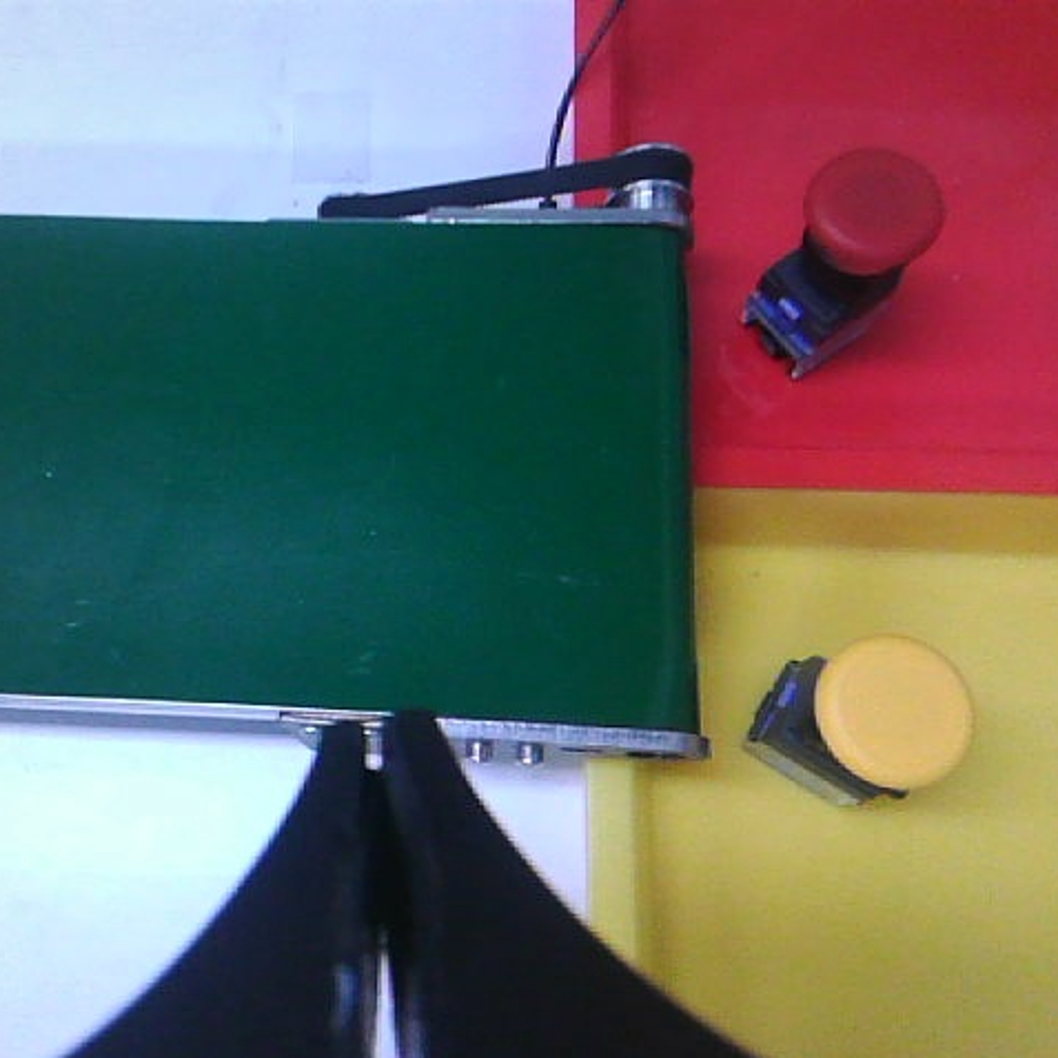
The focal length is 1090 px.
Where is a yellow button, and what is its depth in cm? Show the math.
Position in the image: (892, 699)
Opposite edges: (843, 763), (946, 660)
Apparent span = √((946 - 843)² + (763 - 660)²) = 146 px
Real span ≈ 3.7 cm
Depth = focal length × real span / apparent span = 1090 × 3.7 / 146 = 27.6 cm
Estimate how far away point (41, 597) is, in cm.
30.5
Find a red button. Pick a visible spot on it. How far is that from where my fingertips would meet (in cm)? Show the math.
Where the fingertips would meet: pixel (397, 806), depth ≈ 11.7 cm
Red button: pixel (872, 200), depth ≈ 31.2 cm
Forward = object depth - fingertip depth = 31.2 - 11.7 = 19.5 cm
Right of the fingertips ≈ 14.0 cm
Down from the fingertips ≈ -11.9 cm
Straight-line distance = √(forward² + right² + down²) = √(19.5² + 14.0² + (-11.9)²) = 26.8 cm
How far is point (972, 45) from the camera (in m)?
0.417
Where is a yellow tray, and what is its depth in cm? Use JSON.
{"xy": [912, 930], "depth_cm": 32.6}
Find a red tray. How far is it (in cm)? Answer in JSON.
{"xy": [961, 398], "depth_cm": 37.5}
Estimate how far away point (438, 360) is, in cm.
31.8
